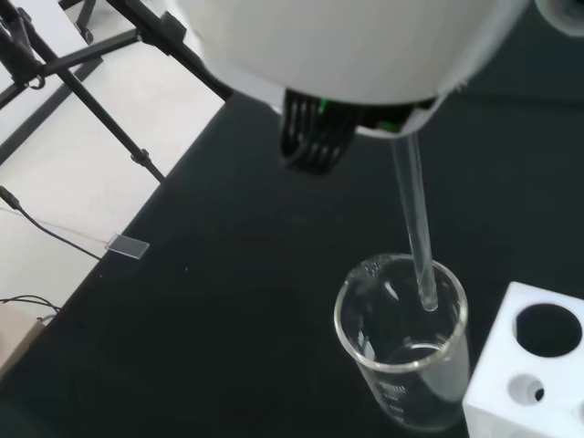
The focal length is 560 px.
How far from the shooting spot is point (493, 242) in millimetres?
410

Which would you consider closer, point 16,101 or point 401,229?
point 401,229

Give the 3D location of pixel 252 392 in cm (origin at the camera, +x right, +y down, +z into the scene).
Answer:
(-3.0, 12.1, 39.1)

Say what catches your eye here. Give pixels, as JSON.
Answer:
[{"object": "rod", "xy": [415, 229]}, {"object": "beaker", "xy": [406, 342]}]

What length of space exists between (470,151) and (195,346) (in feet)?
0.909

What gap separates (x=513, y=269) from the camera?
1.284ft

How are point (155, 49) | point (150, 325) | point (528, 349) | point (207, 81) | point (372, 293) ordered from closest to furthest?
point (528, 349) < point (372, 293) < point (150, 325) < point (207, 81) < point (155, 49)

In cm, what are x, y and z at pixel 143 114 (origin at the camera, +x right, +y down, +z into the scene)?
(-55.1, -38.5, 204.3)

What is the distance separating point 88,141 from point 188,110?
40.9 centimetres

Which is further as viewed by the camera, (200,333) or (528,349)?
(200,333)

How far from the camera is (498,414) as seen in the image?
25.0cm

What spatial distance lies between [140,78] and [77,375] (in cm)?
194.0

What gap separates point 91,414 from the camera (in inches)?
16.52

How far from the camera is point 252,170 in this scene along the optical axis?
1.784 feet

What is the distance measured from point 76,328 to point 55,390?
56 mm

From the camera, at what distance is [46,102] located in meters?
2.266

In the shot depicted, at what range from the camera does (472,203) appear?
438 mm

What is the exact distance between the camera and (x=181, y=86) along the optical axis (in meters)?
2.087
